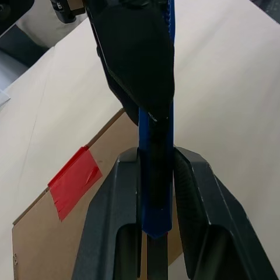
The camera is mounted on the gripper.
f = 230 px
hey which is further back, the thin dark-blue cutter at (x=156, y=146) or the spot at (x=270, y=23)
The spot at (x=270, y=23).

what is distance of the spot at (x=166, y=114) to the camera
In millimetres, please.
Approximately 88 millimetres.

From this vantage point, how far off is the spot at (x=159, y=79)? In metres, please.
Approximately 0.083 metres.

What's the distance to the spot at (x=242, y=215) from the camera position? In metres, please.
Approximately 0.062 metres.

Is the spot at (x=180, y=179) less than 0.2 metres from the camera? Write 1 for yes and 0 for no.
1

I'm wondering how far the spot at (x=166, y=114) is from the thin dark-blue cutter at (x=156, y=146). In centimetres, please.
Approximately 1.3 centimetres.

